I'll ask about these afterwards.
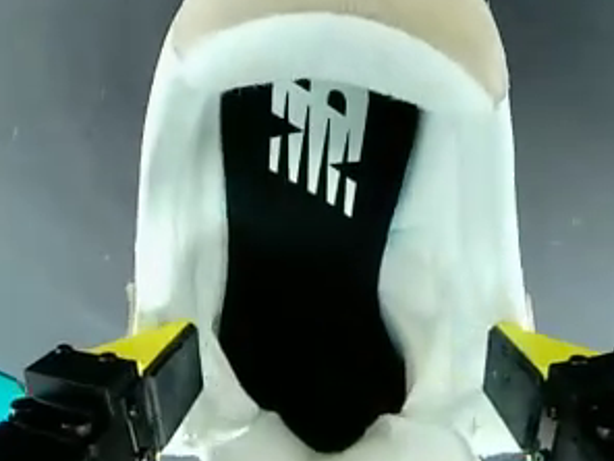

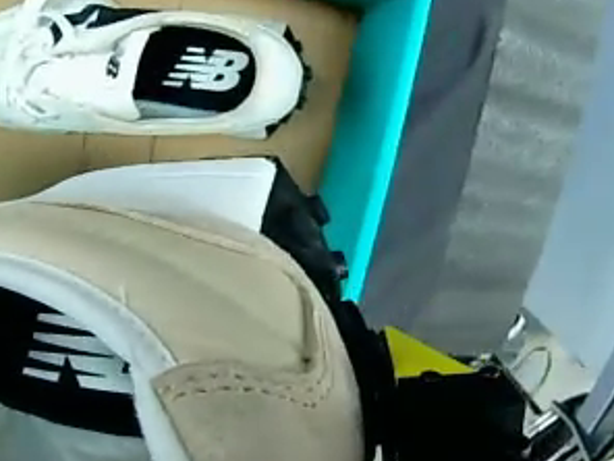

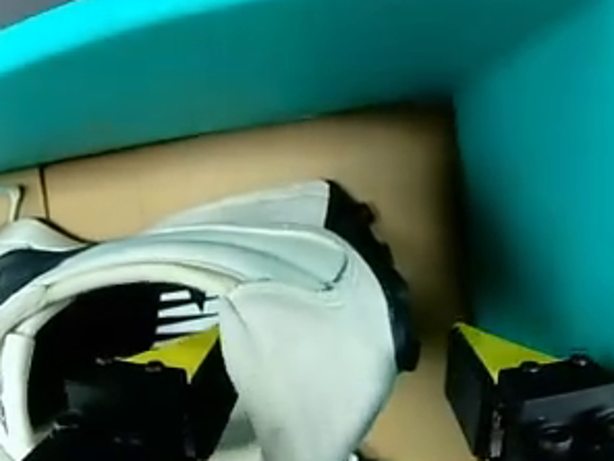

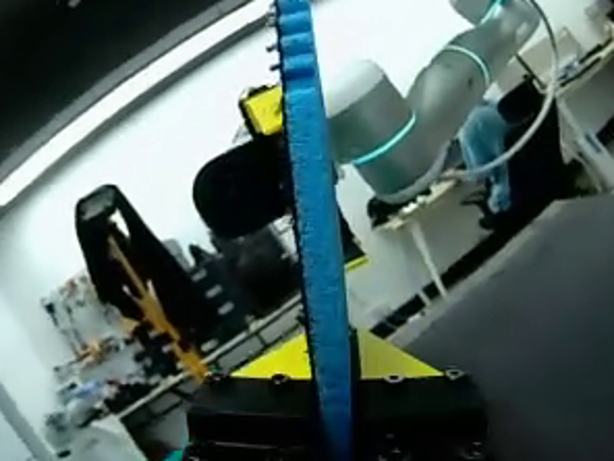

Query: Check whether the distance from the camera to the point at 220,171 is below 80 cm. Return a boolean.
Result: True
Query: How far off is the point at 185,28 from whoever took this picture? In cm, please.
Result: About 271.3 cm
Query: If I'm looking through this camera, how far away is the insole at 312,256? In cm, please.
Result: About 8.1 cm
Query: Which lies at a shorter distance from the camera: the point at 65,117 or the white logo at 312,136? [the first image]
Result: The white logo at 312,136
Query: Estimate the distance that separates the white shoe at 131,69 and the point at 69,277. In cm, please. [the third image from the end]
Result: About 17.7 cm
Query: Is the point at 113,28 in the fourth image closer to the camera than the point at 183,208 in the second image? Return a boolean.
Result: False
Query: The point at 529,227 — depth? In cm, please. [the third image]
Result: About 11.4 cm
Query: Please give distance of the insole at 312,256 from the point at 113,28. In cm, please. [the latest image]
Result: About 337.4 cm
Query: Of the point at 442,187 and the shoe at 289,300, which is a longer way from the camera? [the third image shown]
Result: The point at 442,187
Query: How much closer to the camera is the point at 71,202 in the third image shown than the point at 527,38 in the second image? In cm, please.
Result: 14.1 cm
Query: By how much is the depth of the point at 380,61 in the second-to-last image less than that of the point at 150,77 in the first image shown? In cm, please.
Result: 6.6 cm
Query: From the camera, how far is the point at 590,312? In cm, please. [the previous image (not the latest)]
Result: About 8.3 cm
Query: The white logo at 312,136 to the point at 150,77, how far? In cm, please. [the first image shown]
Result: About 8.1 cm
